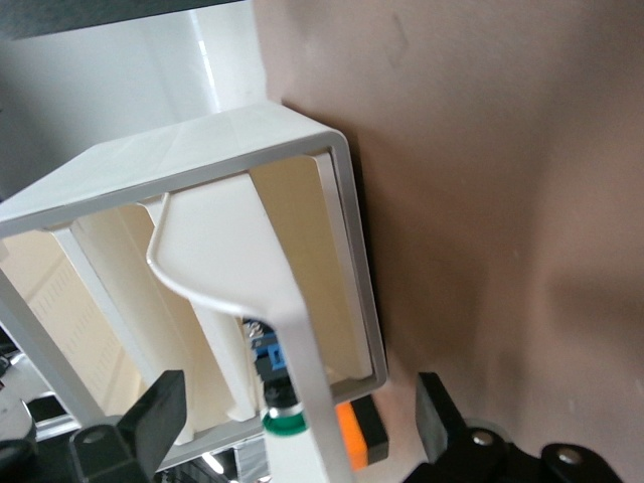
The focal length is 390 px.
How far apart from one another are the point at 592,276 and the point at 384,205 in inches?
6.94

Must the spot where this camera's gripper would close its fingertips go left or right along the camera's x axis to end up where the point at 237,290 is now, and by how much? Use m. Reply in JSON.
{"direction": "left", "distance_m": 0.025}

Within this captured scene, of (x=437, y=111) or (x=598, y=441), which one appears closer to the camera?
(x=598, y=441)

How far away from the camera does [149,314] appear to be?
0.381 m

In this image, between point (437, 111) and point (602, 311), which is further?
point (437, 111)

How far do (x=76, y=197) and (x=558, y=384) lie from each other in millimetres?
313

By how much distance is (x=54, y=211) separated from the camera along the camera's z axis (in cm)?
27.3

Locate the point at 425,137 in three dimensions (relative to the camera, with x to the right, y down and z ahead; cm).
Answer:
(5.1, -5.6, 20.0)

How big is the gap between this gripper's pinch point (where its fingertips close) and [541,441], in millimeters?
108

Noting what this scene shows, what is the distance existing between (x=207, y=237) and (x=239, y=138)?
17.2 cm

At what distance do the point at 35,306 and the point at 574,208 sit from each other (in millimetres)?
374

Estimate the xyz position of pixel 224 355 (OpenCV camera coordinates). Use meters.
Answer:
(-0.092, 0.101, 0.358)

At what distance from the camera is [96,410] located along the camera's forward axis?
1.176 feet

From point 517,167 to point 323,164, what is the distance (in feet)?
0.620

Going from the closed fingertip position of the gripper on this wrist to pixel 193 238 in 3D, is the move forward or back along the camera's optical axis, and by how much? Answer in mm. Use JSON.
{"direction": "forward", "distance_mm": 43}

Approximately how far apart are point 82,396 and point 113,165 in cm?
21.5

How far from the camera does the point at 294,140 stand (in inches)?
11.54

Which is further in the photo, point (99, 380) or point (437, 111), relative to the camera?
point (99, 380)

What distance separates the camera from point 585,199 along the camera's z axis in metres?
0.114

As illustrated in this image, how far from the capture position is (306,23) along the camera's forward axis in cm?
35.2

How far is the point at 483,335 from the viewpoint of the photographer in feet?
0.645

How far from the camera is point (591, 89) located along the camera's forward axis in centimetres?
10.3

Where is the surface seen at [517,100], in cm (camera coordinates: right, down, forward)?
(6.5, -4.9, 13.0)

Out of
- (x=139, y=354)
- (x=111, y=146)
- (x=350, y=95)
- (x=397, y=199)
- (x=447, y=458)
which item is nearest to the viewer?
(x=447, y=458)

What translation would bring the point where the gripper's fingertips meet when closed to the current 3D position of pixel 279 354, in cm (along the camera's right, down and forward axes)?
(-1.7, 0.3, 6.9)

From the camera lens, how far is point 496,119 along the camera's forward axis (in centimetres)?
14.3

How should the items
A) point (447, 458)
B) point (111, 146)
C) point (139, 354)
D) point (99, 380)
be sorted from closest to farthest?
point (447, 458) < point (139, 354) < point (99, 380) < point (111, 146)
